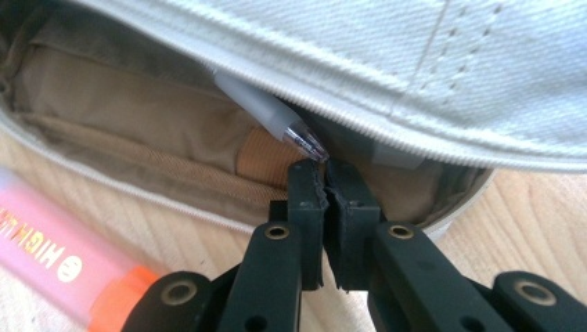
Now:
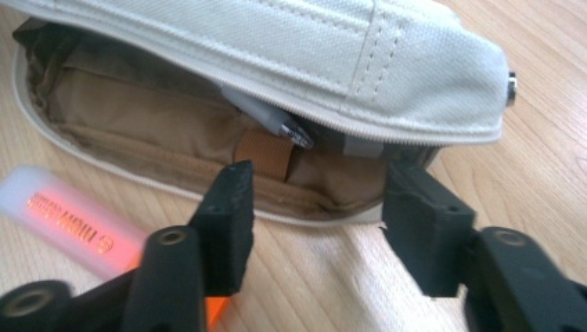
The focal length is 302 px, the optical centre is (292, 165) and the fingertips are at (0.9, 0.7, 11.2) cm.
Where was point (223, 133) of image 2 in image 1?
[224, 132]
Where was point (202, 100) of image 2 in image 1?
[200, 90]
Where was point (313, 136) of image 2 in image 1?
[330, 147]
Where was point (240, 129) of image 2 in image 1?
[244, 128]
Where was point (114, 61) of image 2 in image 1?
[94, 39]
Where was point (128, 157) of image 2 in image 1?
[106, 157]
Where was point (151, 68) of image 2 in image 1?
[137, 48]
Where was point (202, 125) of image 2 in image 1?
[199, 120]
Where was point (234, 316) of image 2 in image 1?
out of view
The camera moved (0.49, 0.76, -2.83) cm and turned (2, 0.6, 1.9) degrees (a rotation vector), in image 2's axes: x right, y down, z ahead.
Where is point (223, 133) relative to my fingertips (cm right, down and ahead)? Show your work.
Match in image 1: (224, 132)
Lens distortion: small
Corrected for the turn = (224, 132) rotated by (-2, -0.6, -1.9) degrees = (220, 145)
Disparity in y = 145 - 133 = 12 px
Pixels from centre = 145 - 165 = -20 px
Depth = (focal length * move down - pixels from centre * move ahead) / disparity = (302 * 0.76 - (-20) * (-2.83)) / 12 = (229.52 - 56.6) / 12 = 172.92 / 12 = 14.4 cm
Right of the camera = (x - centre x) * depth / focal length = (223 - 292) * 14.4 / 302 = -3.3 cm
Down from the camera = (y - centre y) * depth / focal length = (133 - 165) * 14.4 / 302 = -1.5 cm
Offset = (right, down, depth) - fingertips = (-3.3, -1.5, 14.4) - (0.9, 0.7, 11.2) = (-4.2, -2.2, 3.2) cm
If I closed now, would that point be between the fingertips? no
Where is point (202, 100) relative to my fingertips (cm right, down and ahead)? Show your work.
Match in image 1: (200, 90)
Lens distortion: small
Corrected for the turn = (200, 90) rotated by (-2, -0.6, -1.9) degrees = (195, 104)
Disparity in x = 195 - 202 = -7 px, too small to triangulate
Estimated depth: about 16.0 cm
Right of the camera = (x - centre x) * depth / focal length = (202 - 292) * 16.0 / 302 = -4.8 cm
Down from the camera = (y - centre y) * depth / focal length = (100 - 165) * 16.0 / 302 = -3.4 cm
Offset = (right, down, depth) - fingertips = (-4.8, -3.4, 16.0) - (0.9, 0.7, 11.2) = (-5.7, -4.1, 4.8) cm
If I closed now, would that point be between the fingertips? no
